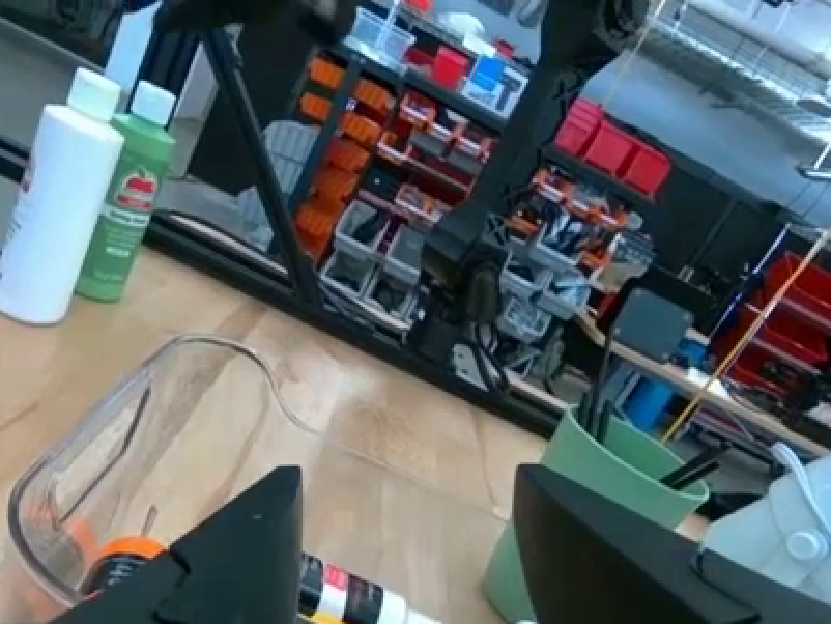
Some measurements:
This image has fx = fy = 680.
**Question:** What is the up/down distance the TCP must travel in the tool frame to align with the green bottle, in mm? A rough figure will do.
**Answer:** 6 mm up

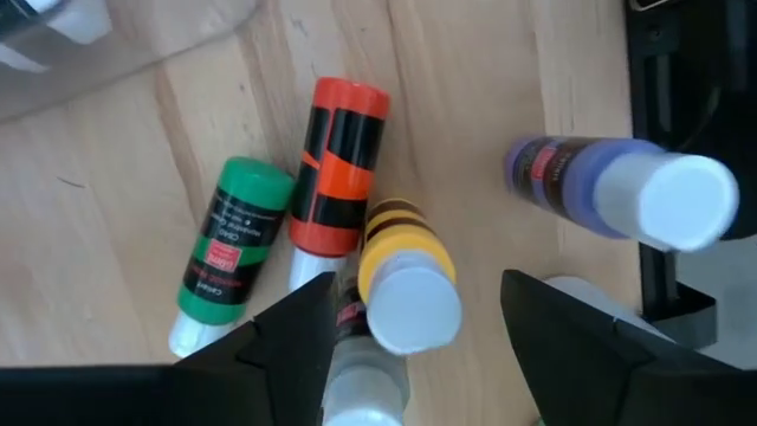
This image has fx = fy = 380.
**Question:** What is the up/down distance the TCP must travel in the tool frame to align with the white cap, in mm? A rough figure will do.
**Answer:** 4 mm up

